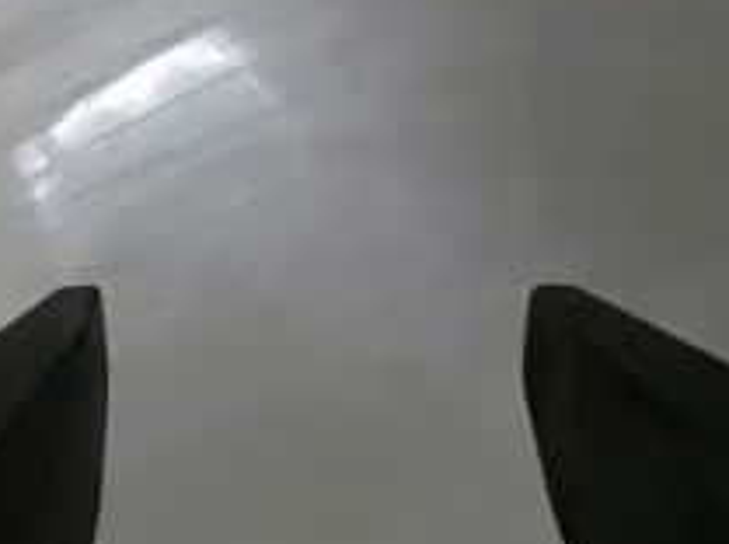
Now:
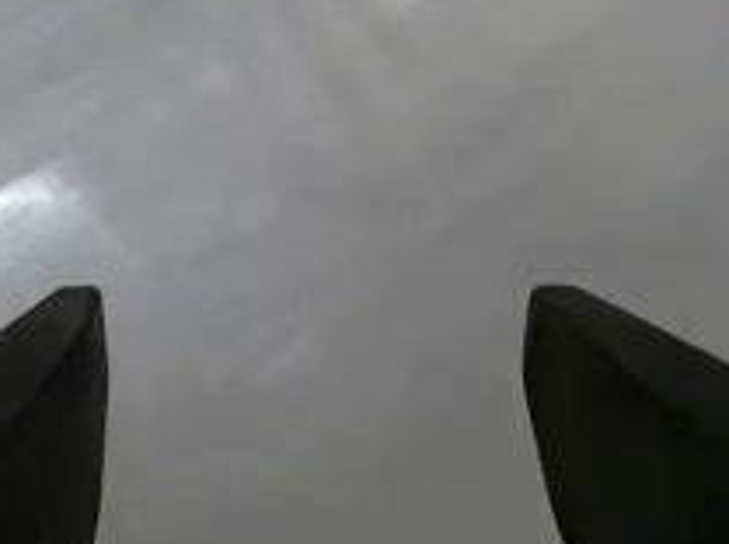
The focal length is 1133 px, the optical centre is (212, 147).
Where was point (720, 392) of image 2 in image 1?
on the gripper
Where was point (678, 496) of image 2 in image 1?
on the gripper
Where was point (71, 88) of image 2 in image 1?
out of view
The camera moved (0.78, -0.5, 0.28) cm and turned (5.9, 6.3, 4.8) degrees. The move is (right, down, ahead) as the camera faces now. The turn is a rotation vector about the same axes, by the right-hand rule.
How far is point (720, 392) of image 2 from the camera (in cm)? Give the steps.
Match in image 1: it moves with the camera, so can't triangulate
Depth by eye ~ 8.1 cm
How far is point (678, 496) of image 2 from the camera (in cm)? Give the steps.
Match in image 1: it moves with the camera, so can't triangulate
Depth by eye ~ 7.8 cm
